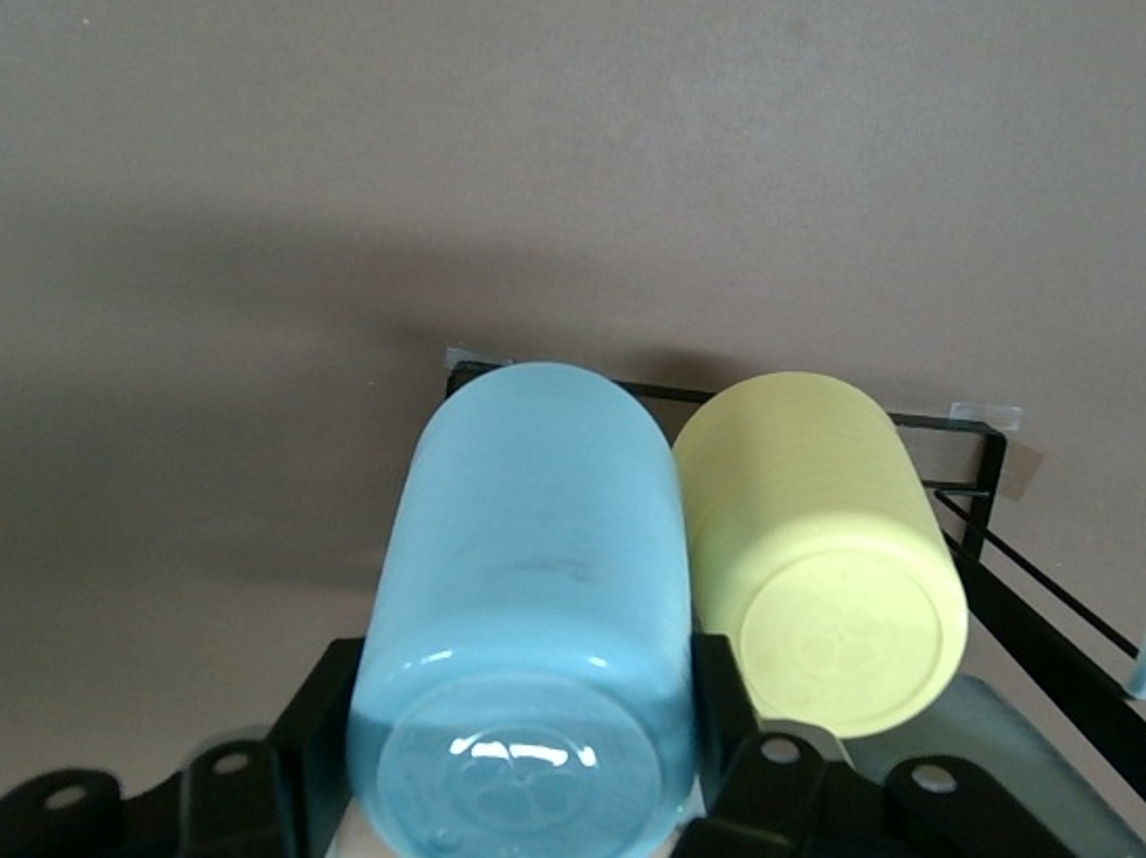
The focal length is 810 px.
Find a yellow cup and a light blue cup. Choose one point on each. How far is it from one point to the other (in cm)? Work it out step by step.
Yellow cup: pixel (823, 570), depth: about 17.4 cm
Light blue cup: pixel (522, 710), depth: about 12.6 cm
Offset in the image plane: about 6.2 cm
Depth offset = 17.4 - 12.6 = 4.8 cm
Total distance = sqrt(offset in the image plane^2 + depth offset^2) = sqrt(6.2^2 + 4.8^2) = 7.8 cm
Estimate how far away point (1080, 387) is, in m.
0.337
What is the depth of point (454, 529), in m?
0.151
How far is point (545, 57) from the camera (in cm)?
29.8
